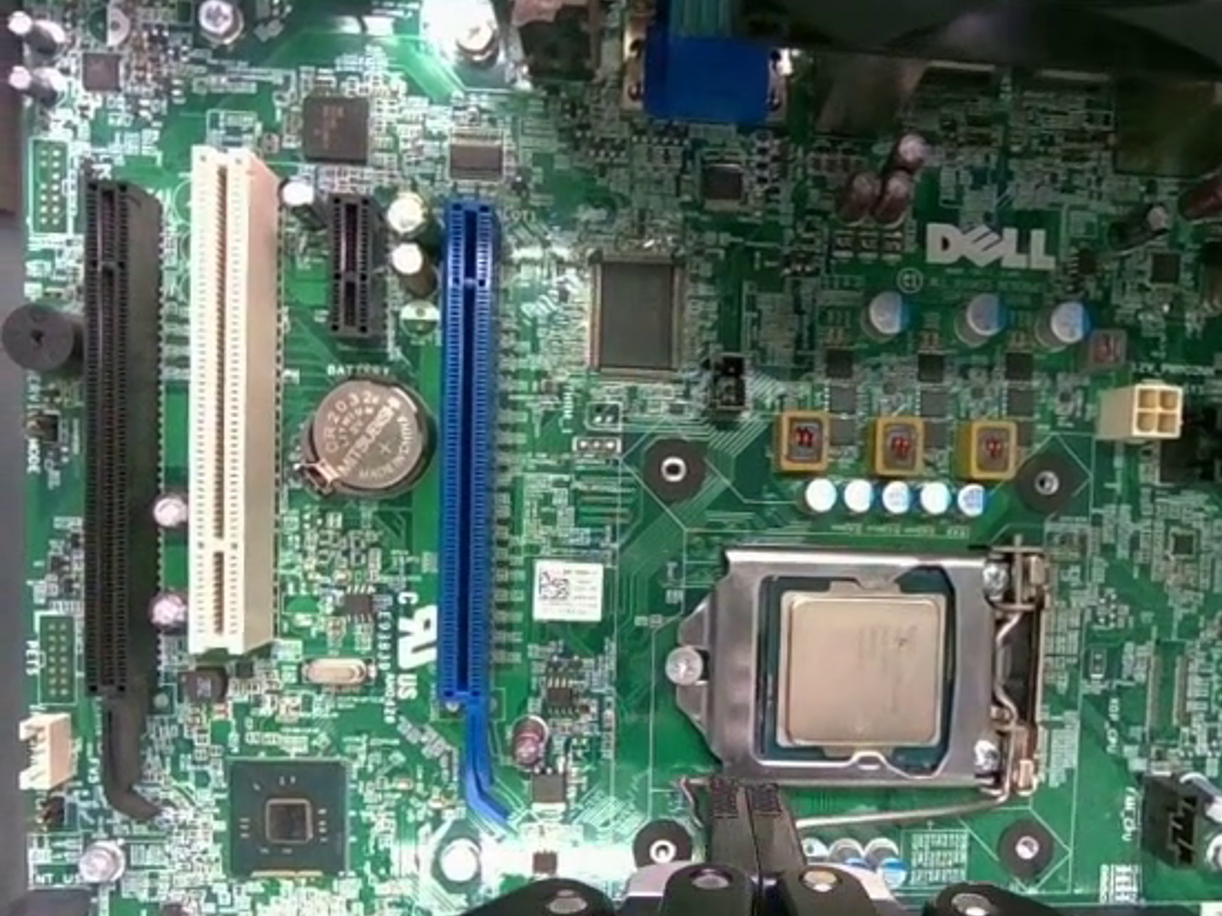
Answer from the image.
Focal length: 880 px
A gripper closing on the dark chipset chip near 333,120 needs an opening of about 0.5 inches.
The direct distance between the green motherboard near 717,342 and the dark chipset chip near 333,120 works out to 3.2 inches.
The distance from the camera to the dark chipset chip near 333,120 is 6.3 inches.
